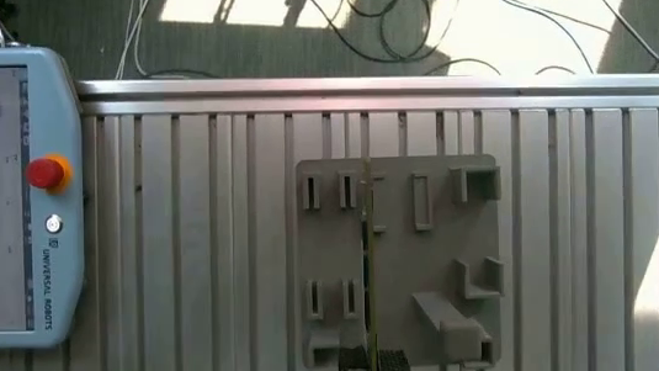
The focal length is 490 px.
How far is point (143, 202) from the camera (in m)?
0.508
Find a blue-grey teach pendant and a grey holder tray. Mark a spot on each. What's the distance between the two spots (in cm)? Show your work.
Blue-grey teach pendant: at (3, 213), depth ~ 47.3 cm
Grey holder tray: at (440, 252), depth ~ 50.1 cm
Offset across the image ~ 43.5 cm
Depth offset = 50.1 - 47.3 = 2.8 cm
Distance = sqrt(offset across the image**2 + depth offset**2) = sqrt(43.5**2 + 2.8**2) = 43.6 cm
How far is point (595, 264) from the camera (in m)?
0.509
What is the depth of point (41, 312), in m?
0.468
